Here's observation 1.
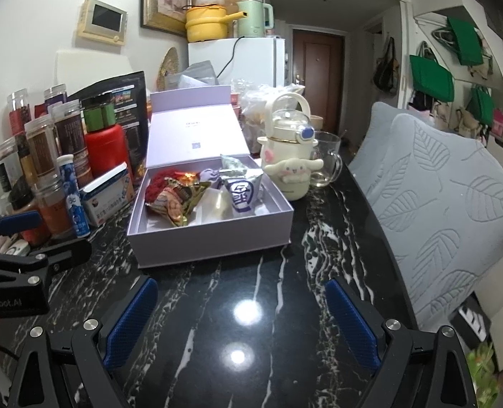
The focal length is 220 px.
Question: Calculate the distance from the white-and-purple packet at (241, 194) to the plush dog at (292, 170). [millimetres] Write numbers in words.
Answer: one hundred millimetres

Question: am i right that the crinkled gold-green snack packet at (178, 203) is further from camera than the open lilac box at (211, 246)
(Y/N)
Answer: Y

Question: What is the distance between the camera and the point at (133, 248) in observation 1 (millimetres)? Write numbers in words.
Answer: two hundred fifty millimetres

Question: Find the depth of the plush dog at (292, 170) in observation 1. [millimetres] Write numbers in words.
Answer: three hundred fifty-four millimetres

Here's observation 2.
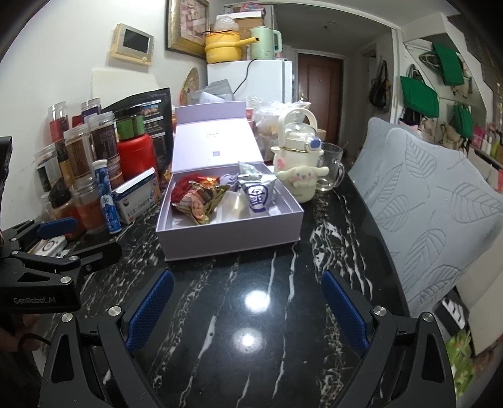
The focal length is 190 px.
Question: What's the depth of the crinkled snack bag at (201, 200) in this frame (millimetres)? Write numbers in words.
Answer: three hundred thirty-eight millimetres

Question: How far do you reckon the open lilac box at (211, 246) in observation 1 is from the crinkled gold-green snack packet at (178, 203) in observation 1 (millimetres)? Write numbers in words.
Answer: ninety-five millimetres

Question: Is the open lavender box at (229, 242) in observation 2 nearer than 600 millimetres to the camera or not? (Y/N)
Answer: Y

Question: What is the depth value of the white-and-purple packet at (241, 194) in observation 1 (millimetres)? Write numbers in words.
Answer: three hundred eleven millimetres

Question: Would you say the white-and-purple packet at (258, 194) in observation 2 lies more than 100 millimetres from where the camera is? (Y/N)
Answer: Y

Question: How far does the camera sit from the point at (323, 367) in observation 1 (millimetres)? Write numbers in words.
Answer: one hundred sixty-four millimetres

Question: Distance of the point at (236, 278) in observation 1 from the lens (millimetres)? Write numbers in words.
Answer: two hundred sixty-three millimetres

